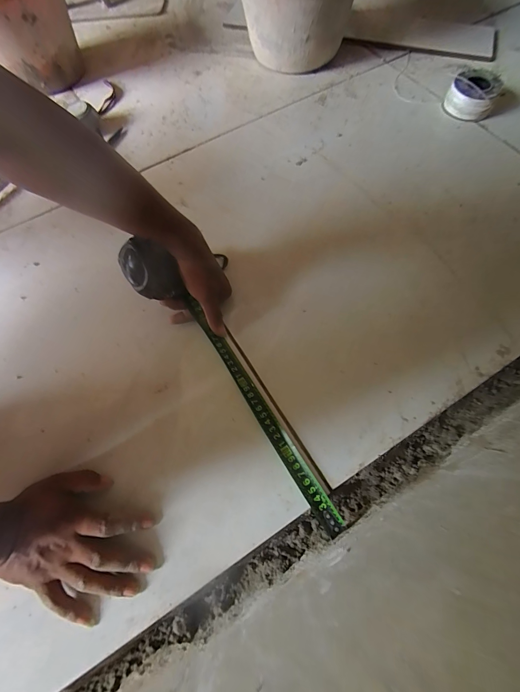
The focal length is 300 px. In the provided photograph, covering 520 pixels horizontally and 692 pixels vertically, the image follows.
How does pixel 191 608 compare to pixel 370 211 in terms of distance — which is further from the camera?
pixel 370 211

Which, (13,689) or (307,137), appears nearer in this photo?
(13,689)

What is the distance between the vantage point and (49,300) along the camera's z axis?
0.446m

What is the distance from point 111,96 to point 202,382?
0.715 metres

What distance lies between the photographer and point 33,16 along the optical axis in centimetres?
55.4

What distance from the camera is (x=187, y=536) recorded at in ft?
1.060

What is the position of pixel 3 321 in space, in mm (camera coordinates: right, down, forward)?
(-378, -36, 436)

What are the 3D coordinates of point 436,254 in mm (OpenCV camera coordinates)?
(261, -135, 435)

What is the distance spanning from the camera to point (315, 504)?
329 millimetres

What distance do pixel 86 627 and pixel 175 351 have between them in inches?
11.79

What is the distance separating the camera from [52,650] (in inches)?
11.35

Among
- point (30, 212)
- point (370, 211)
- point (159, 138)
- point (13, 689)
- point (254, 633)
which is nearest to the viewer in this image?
point (254, 633)

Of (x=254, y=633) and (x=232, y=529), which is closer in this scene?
(x=254, y=633)

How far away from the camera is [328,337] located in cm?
40.3

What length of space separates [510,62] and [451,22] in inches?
10.65

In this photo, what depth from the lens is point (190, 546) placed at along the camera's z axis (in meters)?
0.319

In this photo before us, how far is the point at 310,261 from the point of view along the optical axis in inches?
18.38

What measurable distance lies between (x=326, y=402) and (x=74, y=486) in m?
0.300

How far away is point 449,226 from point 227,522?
0.513 m

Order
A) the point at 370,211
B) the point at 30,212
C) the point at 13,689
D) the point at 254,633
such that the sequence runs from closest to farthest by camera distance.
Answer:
1. the point at 254,633
2. the point at 13,689
3. the point at 370,211
4. the point at 30,212

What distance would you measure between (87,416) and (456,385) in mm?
472

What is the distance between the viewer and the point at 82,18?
2.681 ft

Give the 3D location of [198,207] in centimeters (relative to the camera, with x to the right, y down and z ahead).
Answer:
(-10.8, -24.4, 51.9)
